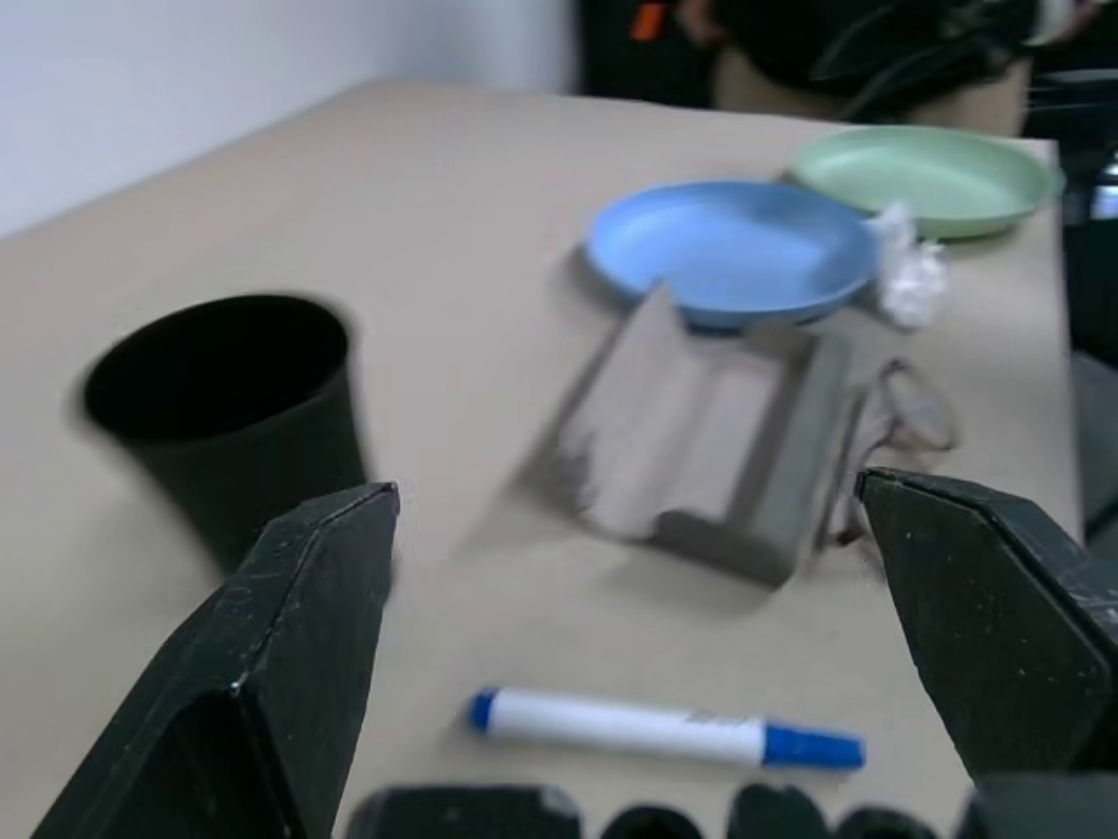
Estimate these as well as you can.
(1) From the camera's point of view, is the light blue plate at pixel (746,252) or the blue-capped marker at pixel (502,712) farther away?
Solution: The light blue plate
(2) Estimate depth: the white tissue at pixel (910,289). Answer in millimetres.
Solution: Around 397 millimetres
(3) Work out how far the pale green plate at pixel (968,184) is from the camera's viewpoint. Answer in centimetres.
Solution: Around 53.7 centimetres
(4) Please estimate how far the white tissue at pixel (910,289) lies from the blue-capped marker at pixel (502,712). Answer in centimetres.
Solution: Around 33.2 centimetres
